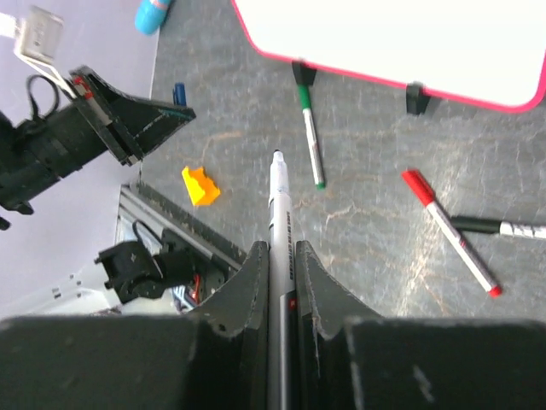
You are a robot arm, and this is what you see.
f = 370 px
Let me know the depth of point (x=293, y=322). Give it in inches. About 4.0 inches
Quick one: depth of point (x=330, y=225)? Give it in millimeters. About 447 millimeters
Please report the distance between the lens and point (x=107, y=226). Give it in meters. About 0.867 meters
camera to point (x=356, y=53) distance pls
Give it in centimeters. About 36.2 centimeters
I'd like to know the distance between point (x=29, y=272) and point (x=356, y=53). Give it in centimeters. About 77.9 centimeters
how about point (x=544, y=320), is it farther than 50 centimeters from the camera No
